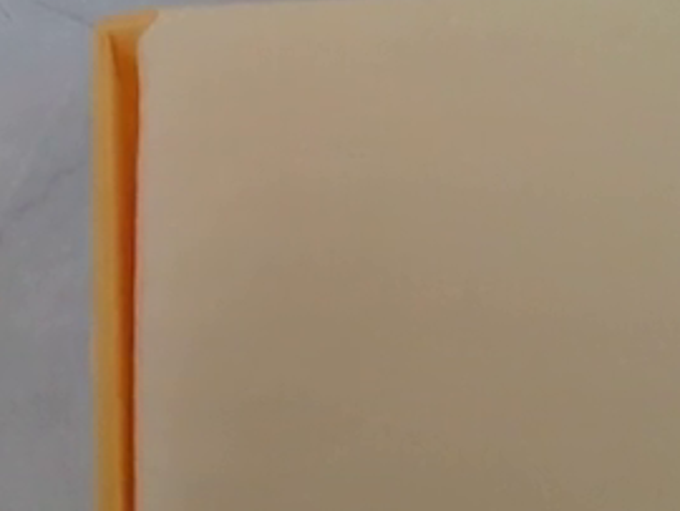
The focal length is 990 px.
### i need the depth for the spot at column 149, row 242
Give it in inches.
2.1

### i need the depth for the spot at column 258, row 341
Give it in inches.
2.0

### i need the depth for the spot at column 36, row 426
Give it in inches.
5.8

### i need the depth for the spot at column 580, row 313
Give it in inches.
2.1

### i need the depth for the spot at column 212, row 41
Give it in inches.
2.3

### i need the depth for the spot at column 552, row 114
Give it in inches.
2.3

